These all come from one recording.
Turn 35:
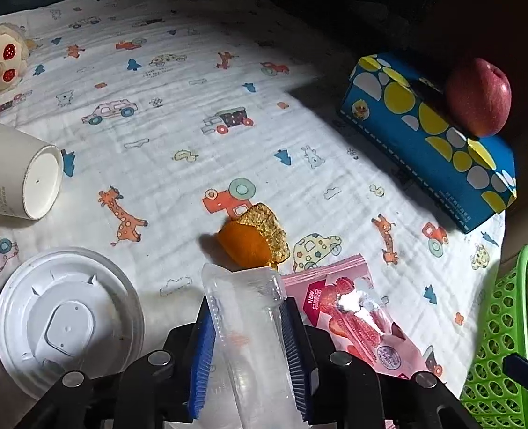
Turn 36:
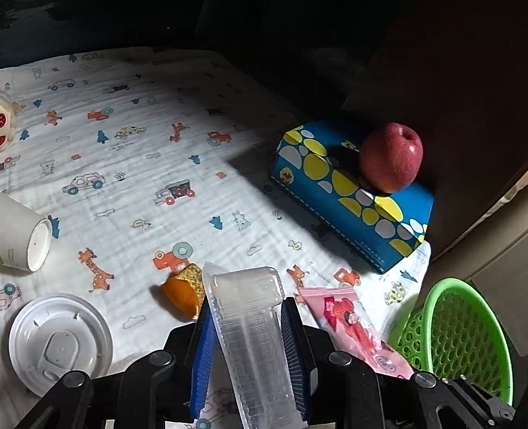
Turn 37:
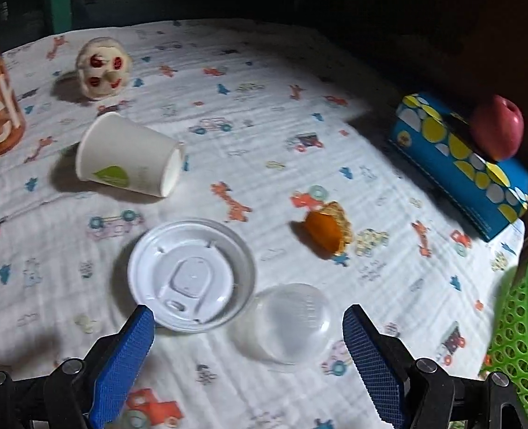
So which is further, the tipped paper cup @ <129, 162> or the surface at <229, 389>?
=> the tipped paper cup @ <129, 162>
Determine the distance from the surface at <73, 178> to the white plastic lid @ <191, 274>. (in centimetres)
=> approximately 16.6 cm
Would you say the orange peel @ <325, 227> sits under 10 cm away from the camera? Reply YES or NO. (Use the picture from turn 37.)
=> NO
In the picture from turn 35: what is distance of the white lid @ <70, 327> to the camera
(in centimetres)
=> approximately 13.5 cm
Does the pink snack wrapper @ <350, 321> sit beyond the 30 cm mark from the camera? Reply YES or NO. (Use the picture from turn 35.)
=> NO
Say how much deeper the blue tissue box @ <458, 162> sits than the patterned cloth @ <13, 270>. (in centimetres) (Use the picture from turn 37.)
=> approximately 13.1 cm
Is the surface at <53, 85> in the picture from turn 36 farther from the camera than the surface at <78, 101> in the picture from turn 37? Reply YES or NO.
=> YES
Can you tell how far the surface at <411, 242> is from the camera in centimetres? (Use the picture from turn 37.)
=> approximately 29.0 cm
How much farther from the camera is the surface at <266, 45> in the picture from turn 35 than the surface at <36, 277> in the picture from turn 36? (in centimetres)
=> 18.9 cm
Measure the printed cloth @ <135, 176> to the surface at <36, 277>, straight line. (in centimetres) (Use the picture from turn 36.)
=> approximately 17.6 cm
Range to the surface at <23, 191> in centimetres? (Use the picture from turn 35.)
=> approximately 12.8 cm
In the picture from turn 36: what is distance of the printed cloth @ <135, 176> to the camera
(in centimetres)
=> approximately 33.6 cm
